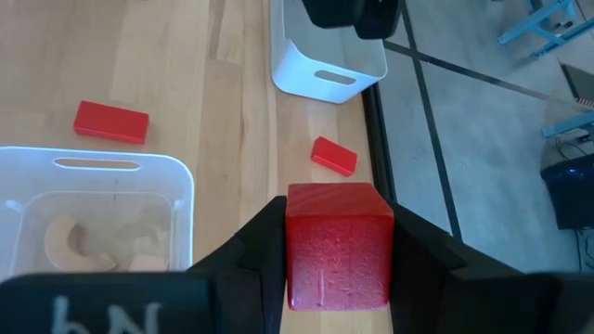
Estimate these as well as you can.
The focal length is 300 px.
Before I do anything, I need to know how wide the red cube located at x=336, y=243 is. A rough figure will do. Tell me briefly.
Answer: Around 3 centimeters across.
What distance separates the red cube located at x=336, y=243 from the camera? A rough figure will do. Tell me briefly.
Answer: Somewhere near 9 centimeters.
